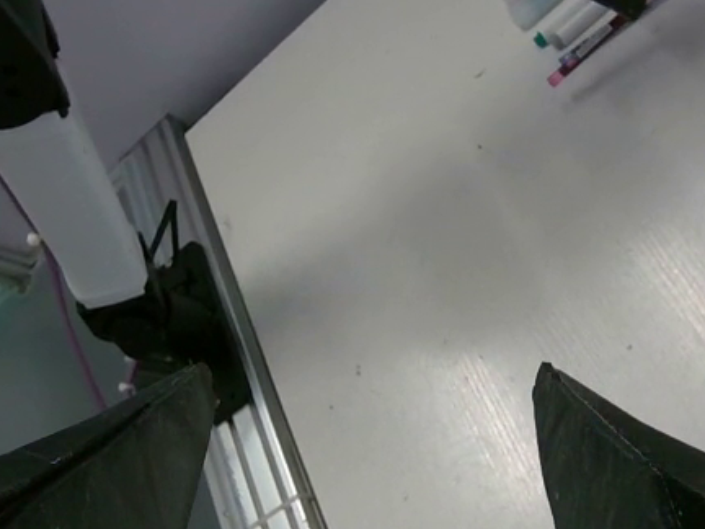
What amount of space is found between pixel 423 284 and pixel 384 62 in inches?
9.51

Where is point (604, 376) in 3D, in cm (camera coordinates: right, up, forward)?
(17.7, -7.8, 43.4)

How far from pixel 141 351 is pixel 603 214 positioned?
1.352ft

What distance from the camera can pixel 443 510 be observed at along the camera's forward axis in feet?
1.540

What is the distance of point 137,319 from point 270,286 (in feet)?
0.447

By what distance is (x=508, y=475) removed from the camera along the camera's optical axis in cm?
45.0

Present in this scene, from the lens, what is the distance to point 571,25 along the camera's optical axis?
53.4 cm

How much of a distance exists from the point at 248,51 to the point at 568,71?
407 mm

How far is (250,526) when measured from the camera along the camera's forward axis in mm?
559

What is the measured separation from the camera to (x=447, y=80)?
0.593m

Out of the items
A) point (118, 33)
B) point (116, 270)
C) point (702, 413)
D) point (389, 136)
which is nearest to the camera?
point (702, 413)

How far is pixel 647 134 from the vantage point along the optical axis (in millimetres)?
472

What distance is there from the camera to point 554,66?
53.5 centimetres

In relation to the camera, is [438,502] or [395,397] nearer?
[438,502]

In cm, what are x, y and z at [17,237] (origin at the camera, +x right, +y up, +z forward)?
(-43.6, 3.4, 86.1)

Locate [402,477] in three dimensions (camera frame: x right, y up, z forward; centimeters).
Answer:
(3.9, -16.8, 49.6)

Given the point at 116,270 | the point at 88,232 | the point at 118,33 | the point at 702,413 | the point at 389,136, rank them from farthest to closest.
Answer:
the point at 118,33, the point at 389,136, the point at 116,270, the point at 88,232, the point at 702,413

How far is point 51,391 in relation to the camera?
0.778m

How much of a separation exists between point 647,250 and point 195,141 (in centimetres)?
53.3

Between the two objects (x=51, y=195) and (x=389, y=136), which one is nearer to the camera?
(x=51, y=195)

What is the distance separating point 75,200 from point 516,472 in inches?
14.13

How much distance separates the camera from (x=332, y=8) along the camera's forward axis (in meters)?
0.713

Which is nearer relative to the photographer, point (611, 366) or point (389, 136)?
point (611, 366)
